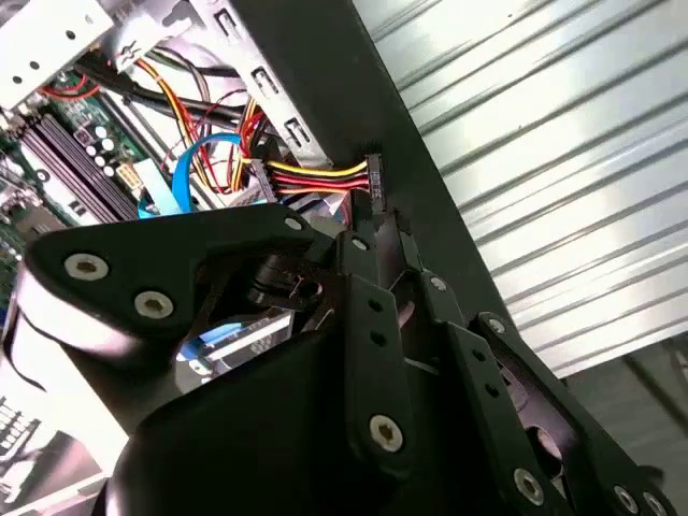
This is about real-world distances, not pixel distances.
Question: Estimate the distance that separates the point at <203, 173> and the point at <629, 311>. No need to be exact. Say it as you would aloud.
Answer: Seventeen inches

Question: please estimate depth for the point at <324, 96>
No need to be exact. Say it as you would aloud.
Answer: Six inches

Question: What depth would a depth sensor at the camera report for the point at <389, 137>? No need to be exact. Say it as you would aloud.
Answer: Seven inches

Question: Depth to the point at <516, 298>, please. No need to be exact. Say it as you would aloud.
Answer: Seventeen inches

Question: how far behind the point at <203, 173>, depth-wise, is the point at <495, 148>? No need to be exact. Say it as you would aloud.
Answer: Three inches

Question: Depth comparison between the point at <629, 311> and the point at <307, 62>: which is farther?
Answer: The point at <629, 311>

